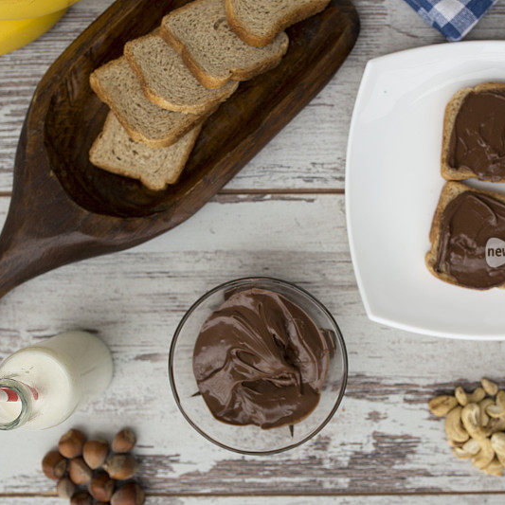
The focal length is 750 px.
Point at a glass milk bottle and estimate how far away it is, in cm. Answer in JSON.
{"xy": [50, 381], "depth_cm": 57.0}
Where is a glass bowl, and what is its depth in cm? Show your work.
Pixel: (252, 432)
Endpoints: (169, 360), (345, 387)
Apparent size = √((345 - 169)² + (387 - 360)²) = 178 px
Real size ≈ 13.8 cm
Depth = focal length × real size / apparent size = 750 × 13.8 / 178 = 58.1 cm
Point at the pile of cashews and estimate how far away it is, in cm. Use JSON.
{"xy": [493, 424], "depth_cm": 62.9}
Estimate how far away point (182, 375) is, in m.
0.59
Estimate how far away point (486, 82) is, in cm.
60.4
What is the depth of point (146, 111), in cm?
59.0
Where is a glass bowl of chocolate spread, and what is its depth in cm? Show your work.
Pixel: (258, 366)
Endpoints: (171, 352), (347, 379)
Apparent size = √((347 - 171)² + (379 - 352)²) = 178 px
Real size ≈ 13.4 cm
Depth = focal length × real size / apparent size = 750 × 13.4 / 178 = 56.5 cm
